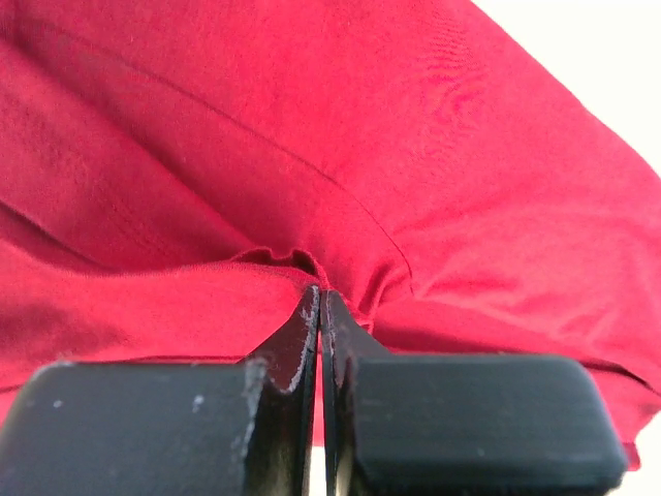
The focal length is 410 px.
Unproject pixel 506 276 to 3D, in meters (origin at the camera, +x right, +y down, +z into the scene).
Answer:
(0.111, 0.017, 0.256)

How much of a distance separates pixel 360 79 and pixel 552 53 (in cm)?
10.6

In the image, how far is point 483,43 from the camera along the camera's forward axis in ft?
0.618

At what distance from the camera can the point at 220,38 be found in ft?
0.498

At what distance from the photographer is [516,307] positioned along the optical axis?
268 millimetres

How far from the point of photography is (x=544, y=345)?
0.300 m

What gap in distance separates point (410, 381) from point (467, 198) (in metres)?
0.203

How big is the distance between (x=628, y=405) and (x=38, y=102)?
0.503m

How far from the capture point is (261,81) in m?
0.163

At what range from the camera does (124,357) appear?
0.614 feet

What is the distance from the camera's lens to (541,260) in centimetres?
26.4

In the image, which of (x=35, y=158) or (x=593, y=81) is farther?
(x=593, y=81)

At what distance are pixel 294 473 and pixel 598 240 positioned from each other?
285mm

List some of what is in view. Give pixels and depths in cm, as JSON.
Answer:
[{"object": "red cloth", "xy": [311, 135], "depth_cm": 17.8}]

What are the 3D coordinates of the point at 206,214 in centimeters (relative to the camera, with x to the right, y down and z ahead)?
(-5.5, -1.6, 17.8)

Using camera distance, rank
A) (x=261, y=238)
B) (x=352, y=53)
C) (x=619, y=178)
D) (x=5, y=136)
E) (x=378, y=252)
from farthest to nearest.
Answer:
(x=619, y=178) → (x=378, y=252) → (x=261, y=238) → (x=352, y=53) → (x=5, y=136)

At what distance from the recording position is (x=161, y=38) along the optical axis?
14.6 centimetres

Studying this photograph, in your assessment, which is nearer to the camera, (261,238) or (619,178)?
(261,238)
